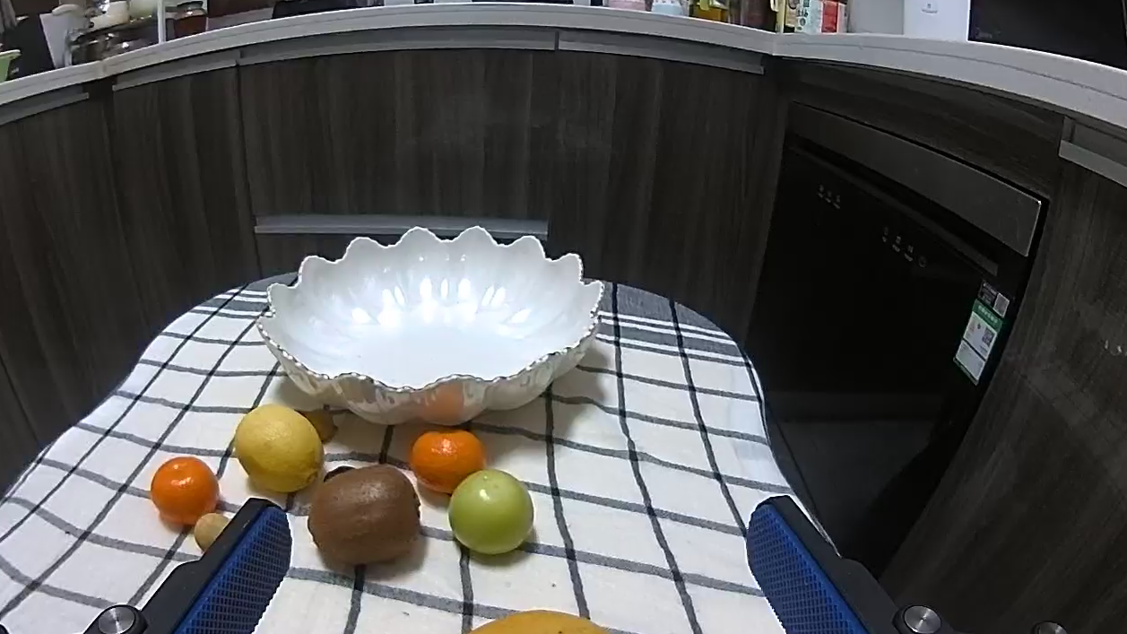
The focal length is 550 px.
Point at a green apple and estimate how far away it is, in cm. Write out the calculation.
Pixel: (490, 510)
Endpoints: (447, 512), (533, 512)
Size in pixels = 533 − 447 = 86 px
Actual size ≈ 4.7 cm
Distance = focal length × actual size ÷ size in pixels = 550 × 4.7 ÷ 86 = 30.1 cm
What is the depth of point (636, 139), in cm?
91.4
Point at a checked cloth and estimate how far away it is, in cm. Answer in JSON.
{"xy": [645, 441], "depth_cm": 39.2}
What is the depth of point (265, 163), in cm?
97.3
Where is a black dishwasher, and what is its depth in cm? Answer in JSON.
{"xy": [888, 298], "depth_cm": 53.3}
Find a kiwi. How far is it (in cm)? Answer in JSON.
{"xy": [365, 515], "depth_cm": 26.8}
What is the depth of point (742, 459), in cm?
37.0
